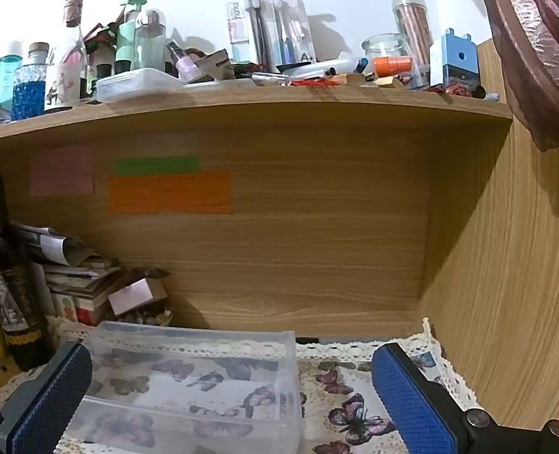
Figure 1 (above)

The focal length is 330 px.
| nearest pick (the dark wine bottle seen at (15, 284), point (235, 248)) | dark wine bottle seen at (15, 284) |
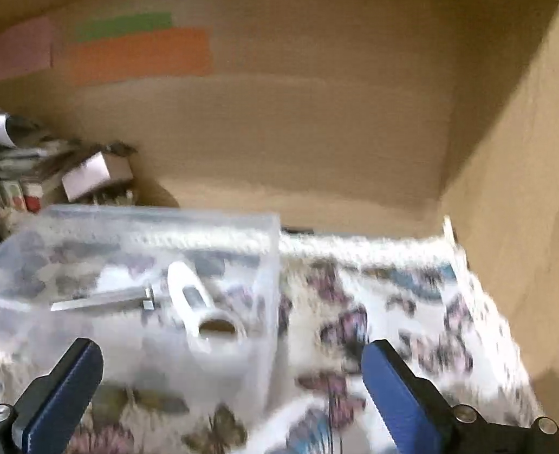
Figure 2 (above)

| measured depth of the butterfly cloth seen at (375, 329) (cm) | 29 |
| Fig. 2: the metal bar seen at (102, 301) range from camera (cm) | 27 |
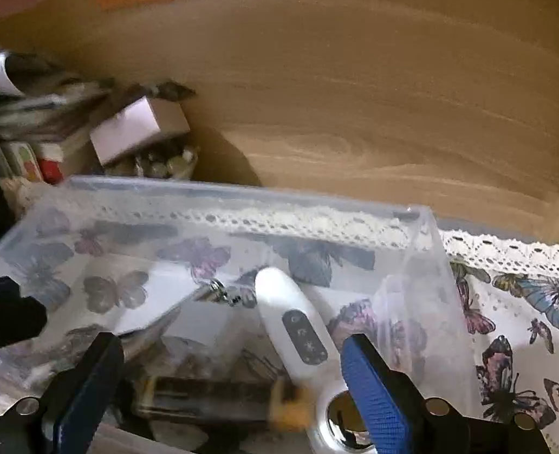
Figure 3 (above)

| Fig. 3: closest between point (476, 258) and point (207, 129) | point (476, 258) |
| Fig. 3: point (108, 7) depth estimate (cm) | 26 |
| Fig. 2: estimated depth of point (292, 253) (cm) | 39 |
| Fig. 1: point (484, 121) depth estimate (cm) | 31 |
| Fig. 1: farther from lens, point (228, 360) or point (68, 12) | point (228, 360) |
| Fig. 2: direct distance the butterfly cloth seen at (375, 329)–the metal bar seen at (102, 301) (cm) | 25 |
